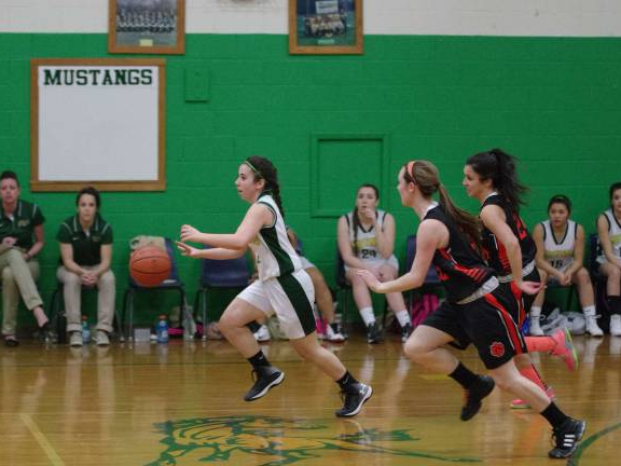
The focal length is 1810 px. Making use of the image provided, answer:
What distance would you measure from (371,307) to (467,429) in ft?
21.4

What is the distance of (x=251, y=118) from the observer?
16.9 metres

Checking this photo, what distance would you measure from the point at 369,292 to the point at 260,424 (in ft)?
22.2

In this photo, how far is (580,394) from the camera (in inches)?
447

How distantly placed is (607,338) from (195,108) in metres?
4.31

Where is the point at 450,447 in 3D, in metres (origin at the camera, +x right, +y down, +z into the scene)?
(0.68, 1.04, 8.81)

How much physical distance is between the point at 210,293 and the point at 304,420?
7.02 m

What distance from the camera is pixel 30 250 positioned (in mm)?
15974

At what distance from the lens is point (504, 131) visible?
17.3 metres

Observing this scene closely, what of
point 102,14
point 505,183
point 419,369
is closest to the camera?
point 505,183

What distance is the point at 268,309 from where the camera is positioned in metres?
10.1

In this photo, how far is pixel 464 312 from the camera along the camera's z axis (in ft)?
29.1

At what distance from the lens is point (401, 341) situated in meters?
15.9

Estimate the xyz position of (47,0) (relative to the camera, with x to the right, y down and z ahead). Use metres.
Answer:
(-2.39, -2.11, 16.45)

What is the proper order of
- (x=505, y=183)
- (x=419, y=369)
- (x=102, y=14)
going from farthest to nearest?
(x=102, y=14) > (x=419, y=369) > (x=505, y=183)

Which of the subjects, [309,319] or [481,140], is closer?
[309,319]

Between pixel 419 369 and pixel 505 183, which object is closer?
pixel 505 183

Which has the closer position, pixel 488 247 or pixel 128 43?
pixel 488 247

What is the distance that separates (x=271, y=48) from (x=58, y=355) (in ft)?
12.9

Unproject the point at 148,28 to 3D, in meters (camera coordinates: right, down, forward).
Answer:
(-1.48, -1.86, 16.49)

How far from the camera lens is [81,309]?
16.6 metres

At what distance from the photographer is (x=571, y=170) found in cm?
1744

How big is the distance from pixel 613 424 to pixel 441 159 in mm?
7590
